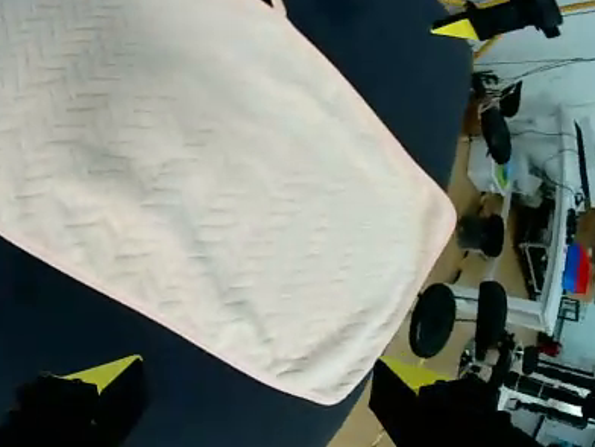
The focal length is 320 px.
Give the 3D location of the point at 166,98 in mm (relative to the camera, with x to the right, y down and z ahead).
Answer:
(-113, -114, 252)

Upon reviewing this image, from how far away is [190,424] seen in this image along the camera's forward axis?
0.861ft

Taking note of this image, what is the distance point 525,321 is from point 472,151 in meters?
1.08

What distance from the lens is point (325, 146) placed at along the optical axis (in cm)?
34.1

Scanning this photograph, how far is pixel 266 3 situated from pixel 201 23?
0.09 m

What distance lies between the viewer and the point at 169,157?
0.25 m

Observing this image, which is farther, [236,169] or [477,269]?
[477,269]

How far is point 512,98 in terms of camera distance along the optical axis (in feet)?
3.73

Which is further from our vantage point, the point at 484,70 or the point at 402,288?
the point at 484,70

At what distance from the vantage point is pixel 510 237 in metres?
2.28

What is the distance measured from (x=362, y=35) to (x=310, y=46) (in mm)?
117

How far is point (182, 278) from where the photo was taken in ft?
0.84

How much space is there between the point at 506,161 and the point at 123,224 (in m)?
1.66

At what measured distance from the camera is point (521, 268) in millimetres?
2464

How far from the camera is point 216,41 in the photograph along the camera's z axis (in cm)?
27.7

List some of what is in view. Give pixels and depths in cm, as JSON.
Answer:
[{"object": "towel", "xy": [151, 136], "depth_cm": 24.5}]

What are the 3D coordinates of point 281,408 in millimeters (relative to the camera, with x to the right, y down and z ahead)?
(-14, 208, 320)

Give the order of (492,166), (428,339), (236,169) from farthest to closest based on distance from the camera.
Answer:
(492,166) > (428,339) > (236,169)
